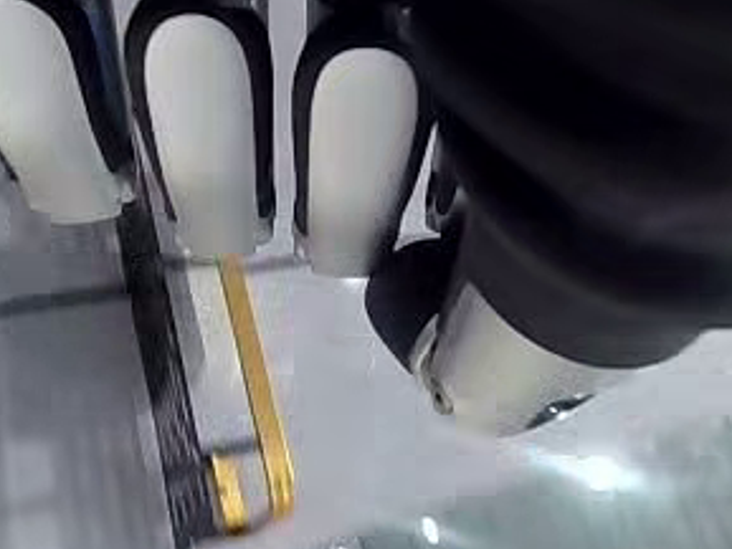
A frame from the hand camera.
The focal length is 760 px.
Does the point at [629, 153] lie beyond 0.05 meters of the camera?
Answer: yes
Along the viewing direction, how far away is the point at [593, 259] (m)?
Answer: about 0.078 meters
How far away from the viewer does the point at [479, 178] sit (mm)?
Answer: about 81 millimeters
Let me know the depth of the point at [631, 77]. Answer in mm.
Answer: about 66 millimeters
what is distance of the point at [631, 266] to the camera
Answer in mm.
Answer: about 78 millimeters
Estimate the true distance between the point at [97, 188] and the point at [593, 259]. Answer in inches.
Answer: about 2.7 inches
